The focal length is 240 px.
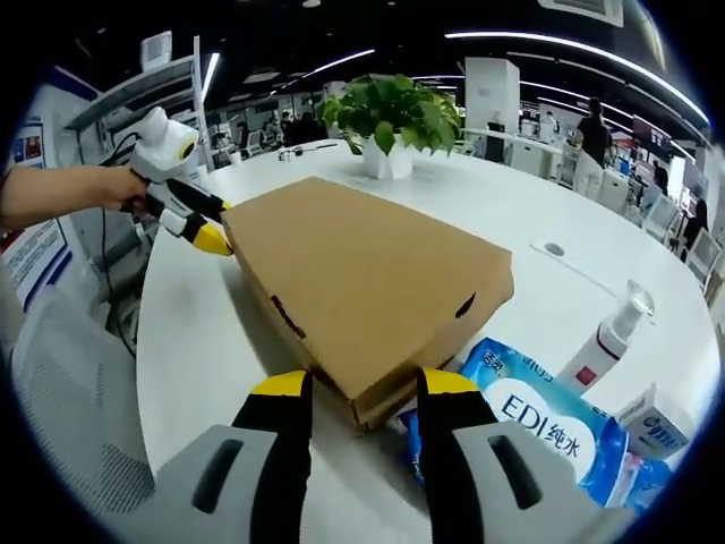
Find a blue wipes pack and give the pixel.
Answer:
[544, 425]

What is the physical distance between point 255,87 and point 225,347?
7193mm

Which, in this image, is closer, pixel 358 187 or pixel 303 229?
pixel 303 229

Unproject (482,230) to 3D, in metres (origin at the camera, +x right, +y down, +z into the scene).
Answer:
(0.200, -0.063, 0.367)

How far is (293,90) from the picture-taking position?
16.648 feet

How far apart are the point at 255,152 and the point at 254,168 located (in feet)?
13.957

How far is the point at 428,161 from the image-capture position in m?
0.779

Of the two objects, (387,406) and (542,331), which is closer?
(387,406)

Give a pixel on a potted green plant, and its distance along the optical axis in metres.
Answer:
(391, 119), 0.473 metres

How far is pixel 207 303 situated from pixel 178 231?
107mm

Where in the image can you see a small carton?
[657, 425]

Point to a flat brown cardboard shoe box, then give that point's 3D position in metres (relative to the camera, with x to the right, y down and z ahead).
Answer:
(351, 261), at (-0.008, -0.004, 0.160)

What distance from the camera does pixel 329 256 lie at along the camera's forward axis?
16.7 centimetres

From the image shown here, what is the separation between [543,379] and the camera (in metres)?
0.124

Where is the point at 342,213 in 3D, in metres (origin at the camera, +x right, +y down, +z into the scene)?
(-0.020, -0.051, 0.220)

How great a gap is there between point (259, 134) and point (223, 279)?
530.2cm

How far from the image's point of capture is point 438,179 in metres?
0.597

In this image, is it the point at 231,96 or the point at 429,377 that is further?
the point at 231,96

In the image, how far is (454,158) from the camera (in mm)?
839

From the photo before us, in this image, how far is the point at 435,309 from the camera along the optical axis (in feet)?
0.397

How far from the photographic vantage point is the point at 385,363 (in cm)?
9.9

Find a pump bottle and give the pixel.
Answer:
(612, 334)
